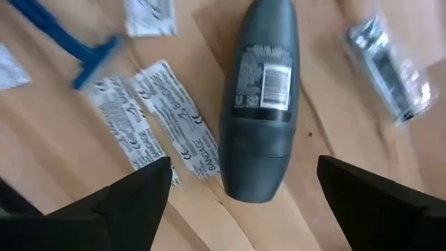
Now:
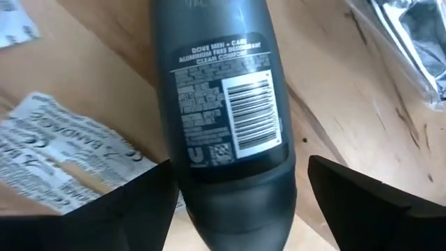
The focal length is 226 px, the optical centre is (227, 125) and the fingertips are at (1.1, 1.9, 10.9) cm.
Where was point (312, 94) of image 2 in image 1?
[320, 102]
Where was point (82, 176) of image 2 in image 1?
[156, 128]
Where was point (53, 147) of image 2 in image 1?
[151, 100]
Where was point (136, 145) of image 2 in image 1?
[201, 111]
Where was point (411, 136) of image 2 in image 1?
[383, 149]
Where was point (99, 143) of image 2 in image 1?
[178, 106]
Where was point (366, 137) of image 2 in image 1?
[353, 143]
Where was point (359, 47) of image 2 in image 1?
[349, 77]
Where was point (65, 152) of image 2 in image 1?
[156, 106]
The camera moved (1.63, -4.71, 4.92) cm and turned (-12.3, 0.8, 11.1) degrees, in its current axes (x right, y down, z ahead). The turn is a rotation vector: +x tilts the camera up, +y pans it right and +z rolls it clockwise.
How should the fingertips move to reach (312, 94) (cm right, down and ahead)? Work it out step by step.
Same point in image 1: (320, 102)
Lens distortion: small
With the camera's turn undone = (320, 102) rotated by (12.3, -0.8, -11.1) degrees = (310, 33)
Disparity in y = 33 − 94 = -61 px
Pixels from centre = 33 − 125 = -92 px
Depth = (focal length × move down − pixels from centre × move ahead) ÷ disparity = (226 × (-4.71) − (-92) × 4.92) ÷ (-61) = (-1064.46 − (-452.64)) ÷ (-61) = -611.82 ÷ (-61) = 10.0 cm
Right of the camera = (x − centre x) × depth ÷ focal length = (312 − 227) × 10.0 ÷ 226 = 3.8 cm
Down from the camera = (y − centre y) × depth ÷ focal length = (94 − 125) × 10.0 ÷ 226 = -1.4 cm
From the fingertips = (right, down, depth) − fingertips = (3.8, -1.4, 10.0) − (1.1, 1.9, 10.9) = (2.7, -3.3, -0.9) cm
If I closed now, would that point be between the fingertips? no
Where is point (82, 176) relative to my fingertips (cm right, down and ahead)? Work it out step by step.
Same point in image 1: (156, 128)
Lens distortion: small
With the camera's turn undone = (156, 128) rotated by (12.3, -0.8, -11.1) degrees = (149, 93)
Disparity in y = 93 − 176 = -83 px
Pixels from centre = 93 − 125 = -32 px
Depth = (focal length × move down − pixels from centre × move ahead) ÷ disparity = (226 × (-4.71) − (-32) × 4.92) ÷ (-83) = (-1064.46 − (-157.44)) ÷ (-83) = -907.02 ÷ (-83) = 10.9 cm
Right of the camera = (x − centre x) × depth ÷ focal length = (82 − 227) × 10.9 ÷ 226 = -7.0 cm
Down from the camera = (y − centre y) × depth ÷ focal length = (176 − 125) × 10.9 ÷ 226 = 2.5 cm
From the fingertips = (right, down, depth) − fingertips = (-7.0, 2.5, 10.9) − (1.1, 1.9, 10.9) = (-8.1, 0.6, 0.0) cm
If I closed now, would that point be between the fingertips? no
